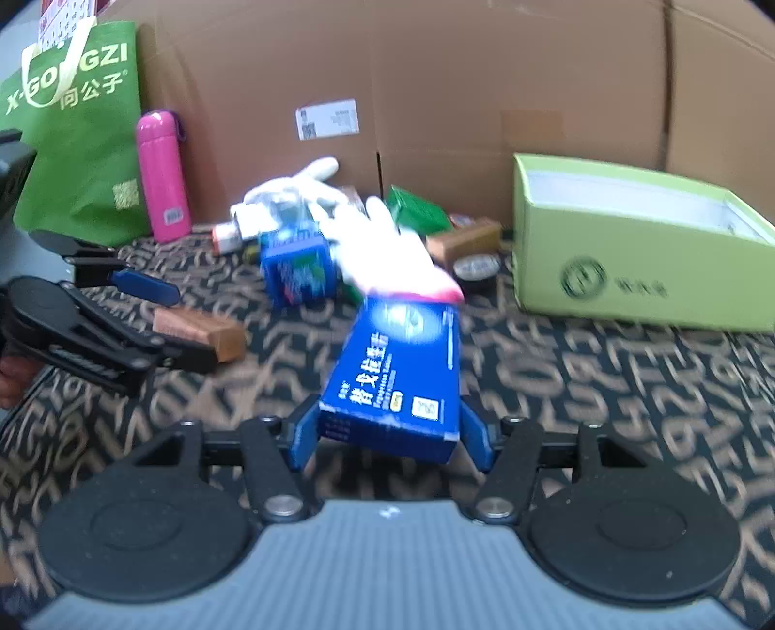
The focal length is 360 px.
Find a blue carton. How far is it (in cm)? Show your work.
Location: (391, 397)
Edges: (336, 365), (459, 386)
Apparent size = √((459 - 336)² + (386 - 365)²) = 125 px
True size ≈ 4.4 cm
Depth = focal length · true size / apparent size = 360 · 4.4 / 125 = 12.7 cm
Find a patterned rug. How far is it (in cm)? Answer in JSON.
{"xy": [692, 397], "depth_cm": 17.0}
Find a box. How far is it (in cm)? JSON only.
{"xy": [612, 241], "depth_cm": 20.8}
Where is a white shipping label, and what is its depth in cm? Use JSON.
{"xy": [327, 119], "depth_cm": 37.3}
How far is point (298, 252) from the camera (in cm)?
26.0
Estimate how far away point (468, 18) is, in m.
0.267
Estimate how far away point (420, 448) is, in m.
0.111
